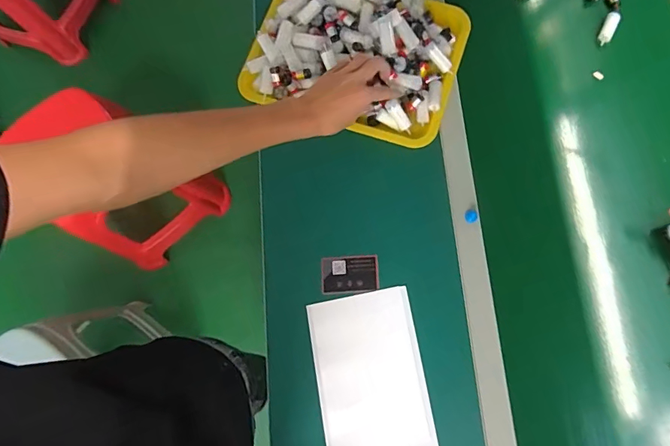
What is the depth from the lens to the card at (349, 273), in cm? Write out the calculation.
Opposite edges: (321, 275), (378, 275)
Real size across the line of sight: about 8.7 cm
Size in pixels = 378 - 321 = 57 px
Focal length: about 430 px
Distance from the camera = focal length * real size / size in pixels = 430 * 8.7 / 57 = 65.6 cm
